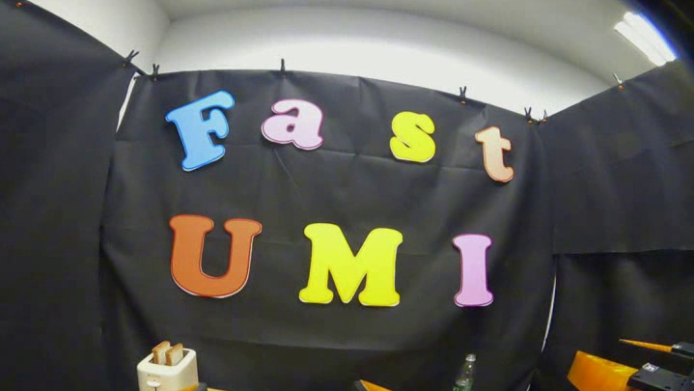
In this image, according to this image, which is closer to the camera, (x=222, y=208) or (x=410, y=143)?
(x=222, y=208)

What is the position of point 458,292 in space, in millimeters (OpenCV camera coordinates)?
(408, 365, 1001)

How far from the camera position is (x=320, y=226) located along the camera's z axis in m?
1.019

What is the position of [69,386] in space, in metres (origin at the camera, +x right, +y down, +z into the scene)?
(-0.823, 0.615, 0.459)

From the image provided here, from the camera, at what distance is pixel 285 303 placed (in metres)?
0.912

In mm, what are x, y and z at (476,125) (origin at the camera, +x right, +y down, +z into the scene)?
(565, -365, 1235)

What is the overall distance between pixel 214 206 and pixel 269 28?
3.536ft

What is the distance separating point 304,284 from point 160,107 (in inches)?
37.06

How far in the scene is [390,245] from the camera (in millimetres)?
1040

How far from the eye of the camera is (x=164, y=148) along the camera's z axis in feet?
3.188

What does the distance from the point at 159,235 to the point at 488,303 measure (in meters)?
1.185

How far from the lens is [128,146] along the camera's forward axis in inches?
36.15

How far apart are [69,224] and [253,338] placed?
0.723 m

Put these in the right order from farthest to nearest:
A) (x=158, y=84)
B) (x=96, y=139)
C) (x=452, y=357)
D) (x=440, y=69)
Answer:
1. (x=440, y=69)
2. (x=158, y=84)
3. (x=452, y=357)
4. (x=96, y=139)

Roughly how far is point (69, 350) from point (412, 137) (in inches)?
57.30

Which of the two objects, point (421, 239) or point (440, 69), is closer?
point (421, 239)

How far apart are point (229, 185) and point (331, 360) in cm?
75.7

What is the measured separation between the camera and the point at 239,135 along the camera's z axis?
105.8 cm

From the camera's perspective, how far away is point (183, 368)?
577 mm

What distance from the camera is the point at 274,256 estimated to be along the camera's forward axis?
3.149 feet

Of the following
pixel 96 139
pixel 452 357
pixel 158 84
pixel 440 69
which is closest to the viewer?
pixel 96 139

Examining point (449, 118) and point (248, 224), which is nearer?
point (248, 224)

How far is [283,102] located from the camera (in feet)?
3.681
